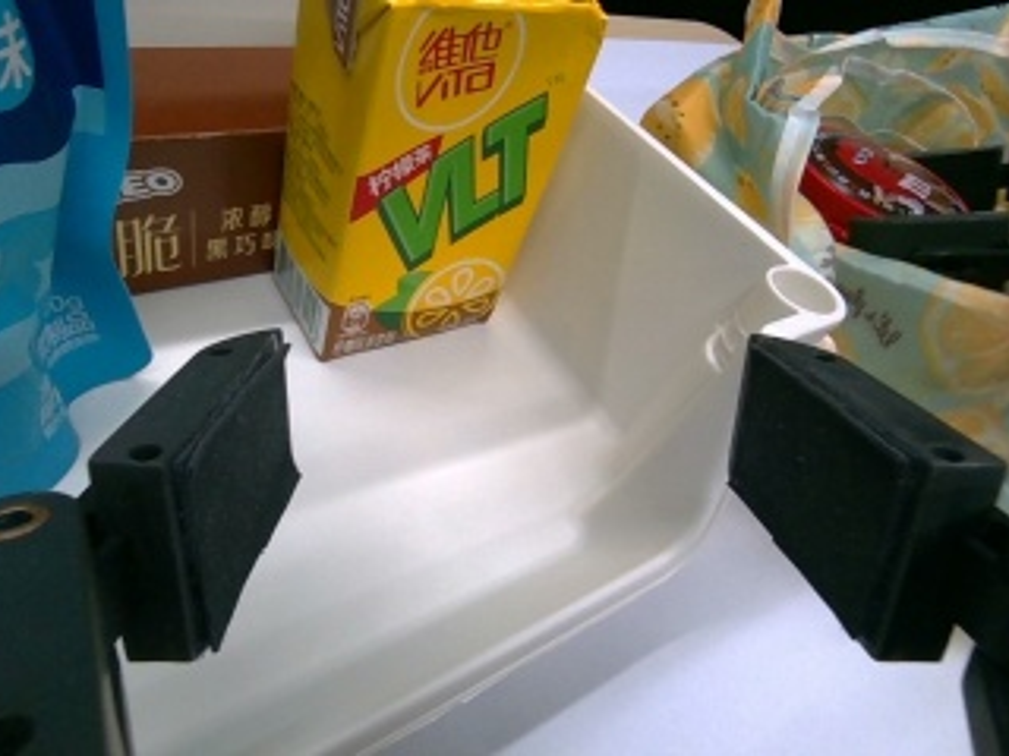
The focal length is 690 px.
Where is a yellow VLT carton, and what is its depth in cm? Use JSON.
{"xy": [439, 83], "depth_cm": 15.5}
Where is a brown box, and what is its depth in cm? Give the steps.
Pixel: (197, 209)
Endpoints: (191, 280), (211, 48)
Apparent span = sqrt((211 - 191)^2 + (280 - 48)^2) = 233 px
Real span: about 7.2 cm
Depth = focal length * real span / apparent span = 690 * 7.2 / 233 = 21.3 cm
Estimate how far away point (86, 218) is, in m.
0.14
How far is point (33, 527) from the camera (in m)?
0.07
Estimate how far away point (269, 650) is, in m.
0.15
